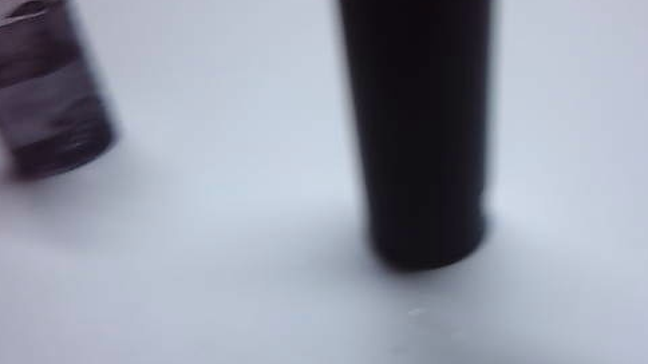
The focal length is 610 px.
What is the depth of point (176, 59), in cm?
51.6
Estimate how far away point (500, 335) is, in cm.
25.7
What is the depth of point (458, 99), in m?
0.24
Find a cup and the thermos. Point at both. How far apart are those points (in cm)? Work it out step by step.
Cup: at (35, 76), depth ≈ 36.5 cm
Thermos: at (418, 82), depth ≈ 23.2 cm
Offset in the image plane ≈ 22.3 cm
Depth offset = 36.5 - 23.2 = 13.3 cm
Distance = sqrt(offset in the image plane^2 + depth offset^2) = sqrt(22.3^2 + 13.3^2) = 26.0 cm
